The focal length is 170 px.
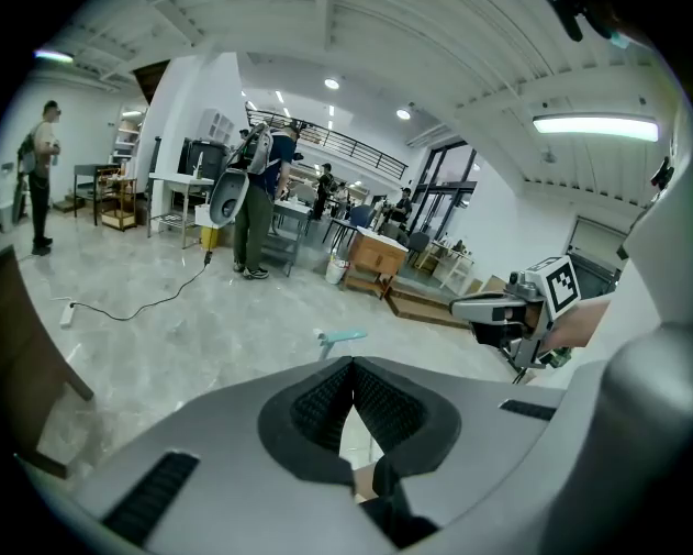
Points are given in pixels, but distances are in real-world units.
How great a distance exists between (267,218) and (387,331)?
1372mm

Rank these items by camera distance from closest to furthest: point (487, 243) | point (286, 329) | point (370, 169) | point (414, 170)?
point (286, 329)
point (487, 243)
point (370, 169)
point (414, 170)

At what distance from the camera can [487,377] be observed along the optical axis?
100.5cm

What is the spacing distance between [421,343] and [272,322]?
1.108 metres

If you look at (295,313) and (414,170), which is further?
(414,170)

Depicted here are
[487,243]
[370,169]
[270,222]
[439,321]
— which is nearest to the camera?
[270,222]

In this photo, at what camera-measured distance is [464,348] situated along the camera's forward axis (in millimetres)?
1239

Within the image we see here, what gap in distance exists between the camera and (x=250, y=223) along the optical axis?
1.308 m

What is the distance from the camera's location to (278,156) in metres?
1.106

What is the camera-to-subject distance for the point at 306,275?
1.556 meters

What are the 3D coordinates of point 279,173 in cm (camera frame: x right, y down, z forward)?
(-56.0, -86.9, 119.9)

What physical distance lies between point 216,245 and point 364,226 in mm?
1913

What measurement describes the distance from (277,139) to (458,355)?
2.296 m

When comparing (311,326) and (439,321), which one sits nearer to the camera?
(311,326)

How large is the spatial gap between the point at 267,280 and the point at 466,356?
1.826m

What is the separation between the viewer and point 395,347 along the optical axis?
1110mm

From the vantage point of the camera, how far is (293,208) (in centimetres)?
169.6

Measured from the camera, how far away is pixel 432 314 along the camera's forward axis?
1593 millimetres

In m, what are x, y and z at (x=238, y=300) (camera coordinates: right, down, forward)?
(-0.780, 0.168, 1.083)

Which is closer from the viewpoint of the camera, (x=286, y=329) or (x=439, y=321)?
(x=286, y=329)

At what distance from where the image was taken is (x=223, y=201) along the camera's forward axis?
1.049 metres

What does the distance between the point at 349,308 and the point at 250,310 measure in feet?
2.428

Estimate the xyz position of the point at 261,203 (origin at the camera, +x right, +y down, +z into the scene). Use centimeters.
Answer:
(-70.3, -61.1, 123.1)
